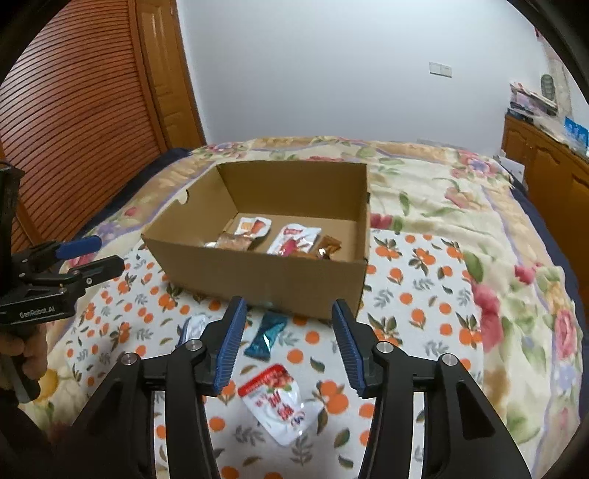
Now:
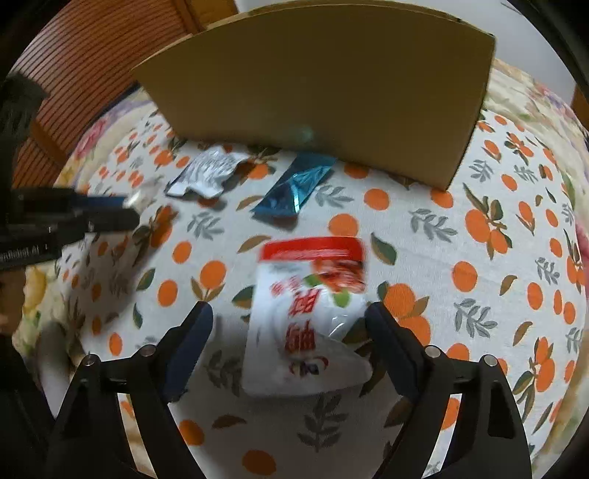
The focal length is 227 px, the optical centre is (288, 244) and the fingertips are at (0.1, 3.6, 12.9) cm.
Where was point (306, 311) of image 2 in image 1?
[279, 402]
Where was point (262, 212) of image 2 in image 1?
[250, 353]
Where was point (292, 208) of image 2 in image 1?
[267, 351]
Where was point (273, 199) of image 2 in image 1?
[255, 345]
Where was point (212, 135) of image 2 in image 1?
[204, 292]
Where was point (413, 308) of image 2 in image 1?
[336, 391]
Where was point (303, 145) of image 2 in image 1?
[267, 308]
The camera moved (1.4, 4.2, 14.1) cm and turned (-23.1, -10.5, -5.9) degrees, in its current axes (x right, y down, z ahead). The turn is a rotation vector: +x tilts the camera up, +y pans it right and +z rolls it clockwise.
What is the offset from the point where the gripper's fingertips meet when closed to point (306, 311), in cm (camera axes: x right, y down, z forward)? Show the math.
Match in image 1: (279, 402)
Lens distortion: too large to triangulate
Depth ≈ 10.8 cm
Right of the camera = (x - centre x) * depth / focal length = (306 - 288) * 10.8 / 227 = 0.9 cm
Down from the camera = (y - centre y) * depth / focal length = (311 - 244) * 10.8 / 227 = 3.2 cm
Offset = (right, down, depth) - fingertips = (0.9, 3.2, 10.8) - (0.1, 3.6, 12.9) = (0.8, -0.4, -2.1) cm
If I closed now, would that point be between the fingertips? yes
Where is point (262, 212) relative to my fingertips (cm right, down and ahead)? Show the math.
Match in image 1: (250, 353)
Lens distortion: too large to triangulate
Depth ≈ 15.5 cm
Right of the camera = (x - centre x) * depth / focal length = (262 - 288) * 15.5 / 227 = -1.8 cm
Down from the camera = (y - centre y) * depth / focal length = (212 - 244) * 15.5 / 227 = -2.2 cm
Offset = (right, down, depth) - fingertips = (-1.8, -2.2, 15.5) - (0.1, 3.6, 12.9) = (-1.9, -5.8, 2.6) cm
If I closed now, would that point be between the fingertips? no
